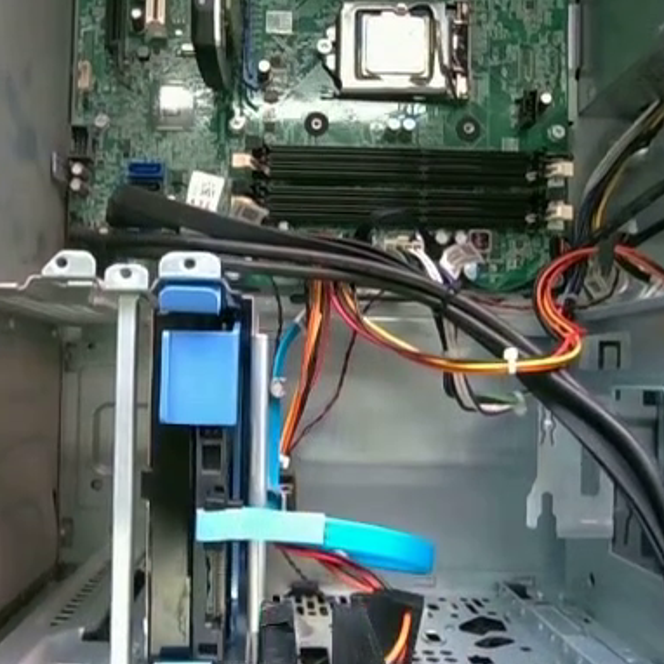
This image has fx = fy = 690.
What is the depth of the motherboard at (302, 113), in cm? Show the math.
Actual size ≈ 24.9 cm
Edge pixels: (72, 113), (569, 113)
Size in pixels = 569 - 72 = 497 px
Depth = focal length × actual size / size in pixels = 690 × 24.9 / 497 = 34.6 cm
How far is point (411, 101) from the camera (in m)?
0.342
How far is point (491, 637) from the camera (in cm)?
29.0
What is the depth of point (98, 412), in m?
0.349
